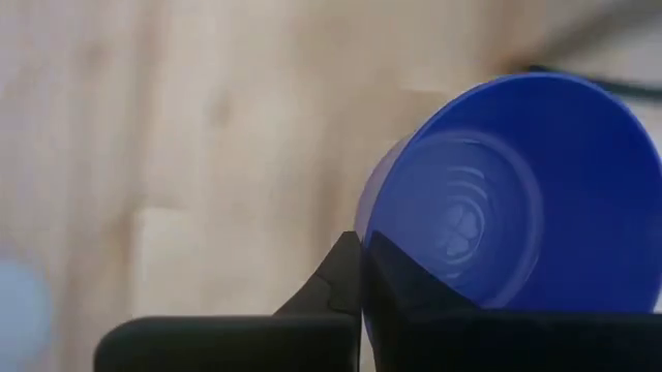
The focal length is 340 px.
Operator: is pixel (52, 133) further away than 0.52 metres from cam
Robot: no
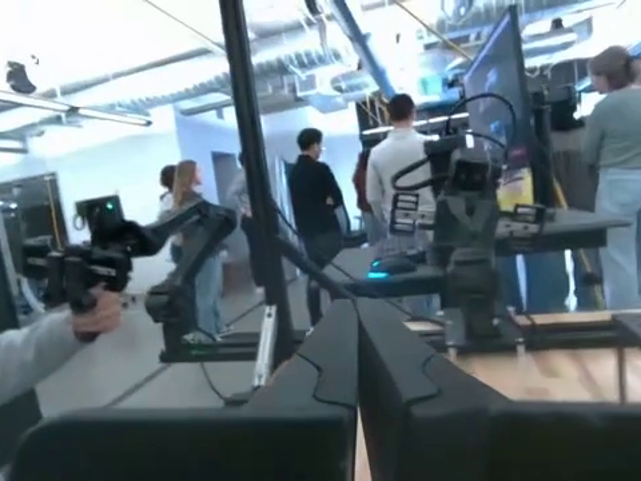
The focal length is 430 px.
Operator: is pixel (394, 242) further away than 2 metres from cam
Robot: no
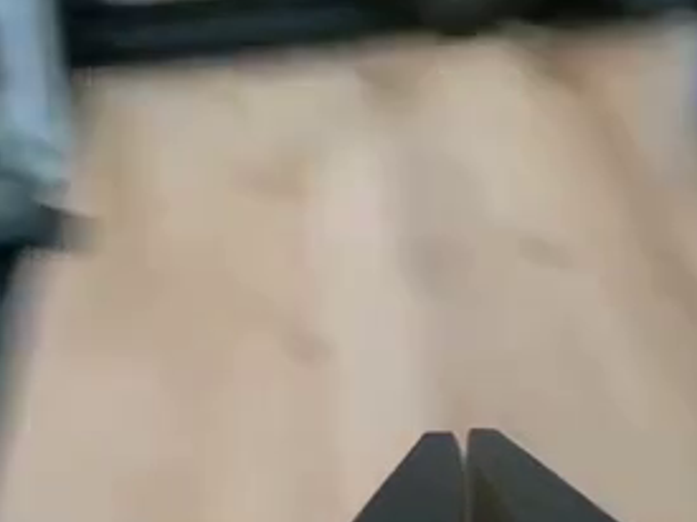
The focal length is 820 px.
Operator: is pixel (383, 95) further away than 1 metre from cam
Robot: no
